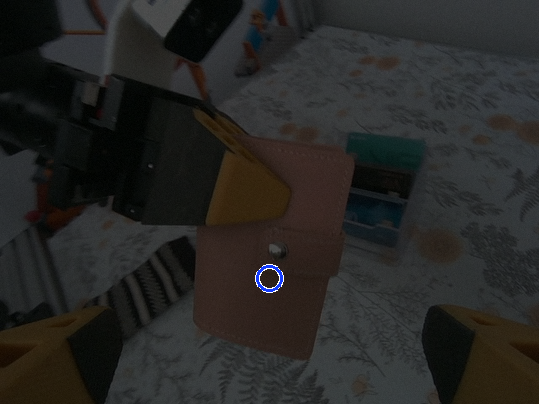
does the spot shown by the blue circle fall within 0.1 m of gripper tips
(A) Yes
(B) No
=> A
